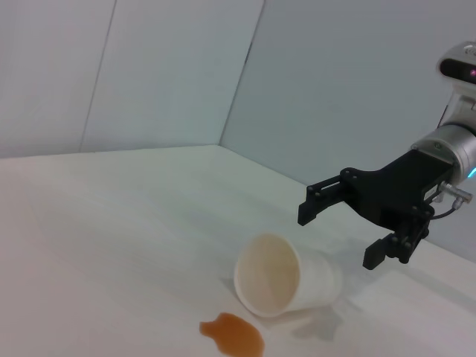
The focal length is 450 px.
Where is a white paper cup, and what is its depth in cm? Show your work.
Pixel: (286, 275)
Endpoints: (269, 317), (300, 251)
Size in the image = √((300 - 269)² + (317 - 251)²) = 73 px
True size ≈ 6.2 cm
Distance from the camera = focal length · true size / size in the image = 450 · 6.2 / 73 = 38.2 cm
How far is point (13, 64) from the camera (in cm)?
50.6
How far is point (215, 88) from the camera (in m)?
0.88
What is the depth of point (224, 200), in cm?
64.8
